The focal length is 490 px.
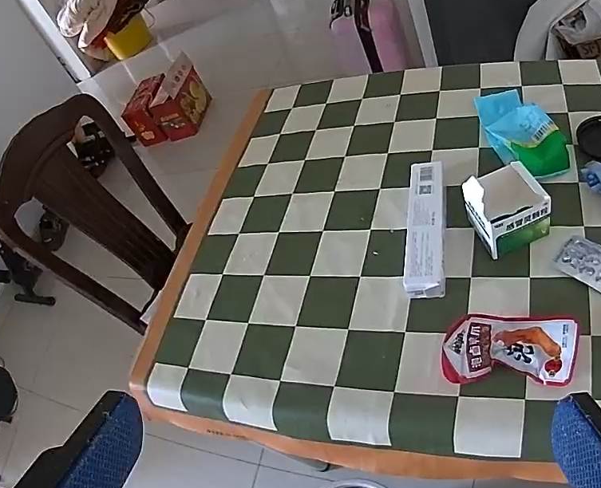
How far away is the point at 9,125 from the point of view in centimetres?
307.3

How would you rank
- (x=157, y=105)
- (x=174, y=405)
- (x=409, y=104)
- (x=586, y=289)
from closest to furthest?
(x=586, y=289)
(x=174, y=405)
(x=409, y=104)
(x=157, y=105)

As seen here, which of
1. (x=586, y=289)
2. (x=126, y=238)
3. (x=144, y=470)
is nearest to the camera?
(x=586, y=289)

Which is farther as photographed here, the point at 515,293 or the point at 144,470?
the point at 144,470

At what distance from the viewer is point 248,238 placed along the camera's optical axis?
776 millimetres

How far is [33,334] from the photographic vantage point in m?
2.51

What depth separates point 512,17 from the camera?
4.145 ft

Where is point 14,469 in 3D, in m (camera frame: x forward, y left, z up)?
(1.954, 1.435, -1.081)

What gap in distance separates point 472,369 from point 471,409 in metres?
0.04

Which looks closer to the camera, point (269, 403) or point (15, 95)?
point (269, 403)

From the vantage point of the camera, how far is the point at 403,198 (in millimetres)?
708

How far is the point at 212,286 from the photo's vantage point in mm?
741

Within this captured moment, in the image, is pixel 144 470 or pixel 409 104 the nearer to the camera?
pixel 409 104

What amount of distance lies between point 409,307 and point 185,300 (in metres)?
0.34

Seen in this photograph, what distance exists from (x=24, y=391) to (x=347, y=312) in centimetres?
235.7

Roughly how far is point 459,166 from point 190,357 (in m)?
0.48

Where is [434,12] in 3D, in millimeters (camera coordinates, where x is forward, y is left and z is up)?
(1368, -398, 719)

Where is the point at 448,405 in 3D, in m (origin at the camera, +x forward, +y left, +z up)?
(0.500, -0.159, -0.176)

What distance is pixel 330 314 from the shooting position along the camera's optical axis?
632mm

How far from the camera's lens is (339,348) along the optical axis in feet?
1.95

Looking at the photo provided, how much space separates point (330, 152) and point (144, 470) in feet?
5.04

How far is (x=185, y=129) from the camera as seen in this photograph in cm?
298.3

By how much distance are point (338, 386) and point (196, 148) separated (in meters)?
2.54
